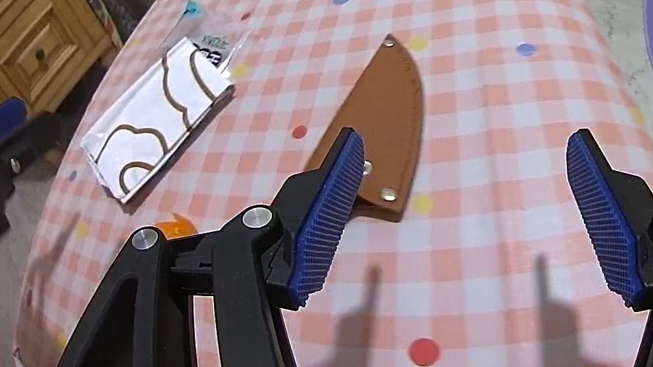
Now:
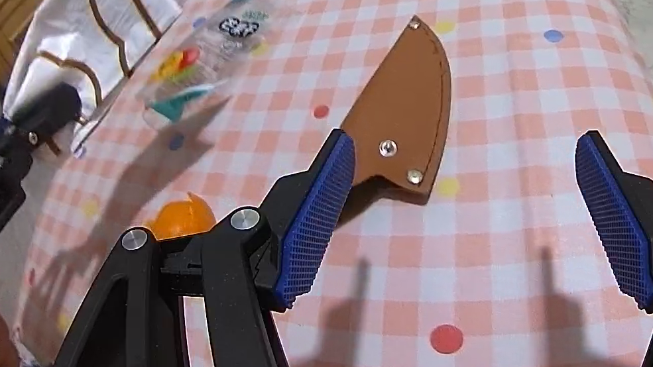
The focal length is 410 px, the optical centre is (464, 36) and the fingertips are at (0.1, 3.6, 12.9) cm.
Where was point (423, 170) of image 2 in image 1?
[397, 188]
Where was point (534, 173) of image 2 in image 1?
[505, 188]
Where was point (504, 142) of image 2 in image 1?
[476, 157]
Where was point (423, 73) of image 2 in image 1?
[397, 91]
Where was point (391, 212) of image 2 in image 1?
[367, 230]
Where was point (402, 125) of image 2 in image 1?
[376, 143]
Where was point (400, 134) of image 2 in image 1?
[374, 152]
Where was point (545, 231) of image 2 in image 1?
[517, 245]
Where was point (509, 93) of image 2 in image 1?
[481, 108]
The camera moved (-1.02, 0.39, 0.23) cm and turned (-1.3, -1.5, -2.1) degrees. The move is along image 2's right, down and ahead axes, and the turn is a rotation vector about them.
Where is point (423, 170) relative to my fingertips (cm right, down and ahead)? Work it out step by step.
In image 1: (397, 188)
Lens distortion: too large to triangulate
Depth ≈ 17.5 cm
Right of the camera ≈ -1.8 cm
Down from the camera ≈ 6.0 cm
Offset = (right, down, depth) − fingertips = (-1.8, 6.0, 17.5) − (0.1, 3.6, 12.9) = (-1.9, 2.4, 4.6) cm
If I closed now, would that point be between the fingertips? no
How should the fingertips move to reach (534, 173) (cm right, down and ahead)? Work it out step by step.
In image 1: (505, 188)
Lens distortion: small
Without the rotation = (505, 188) rotated by (1.3, 1.5, 2.1) degrees = (510, 179)
Parallax in x = 510 − 534 = -24 px
Pixels from centre = 510 − 464 = 46 px
Depth = (focal length × move right − pixels from centre × move ahead) / parallax = (410 × (-1.02) − 46 × 0.23) / (-24) = (-418.2 − 10.58) / (-24) = -428.78 / (-24) = 17.9 cm
Right of the camera ≈ 3.2 cm
Down from the camera ≈ 6.3 cm
Offset = (right, down, depth) − fingertips = (3.2, 6.3, 17.9) − (0.1, 3.6, 12.9) = (3.1, 2.7, 5.0) cm
If I closed now, would that point be between the fingertips? no
